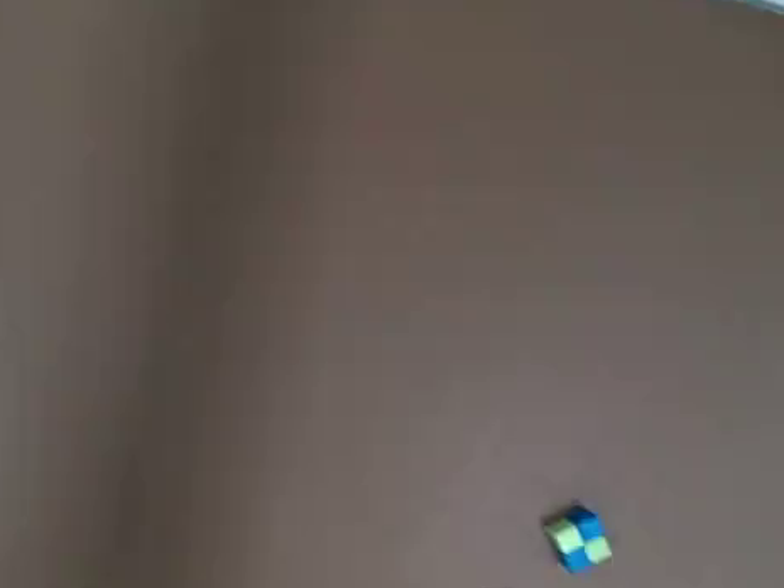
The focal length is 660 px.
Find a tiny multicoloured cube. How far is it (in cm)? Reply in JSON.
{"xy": [577, 533], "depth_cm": 57.3}
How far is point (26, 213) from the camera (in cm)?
51.6
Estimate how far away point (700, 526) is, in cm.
60.4
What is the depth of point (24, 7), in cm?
49.9
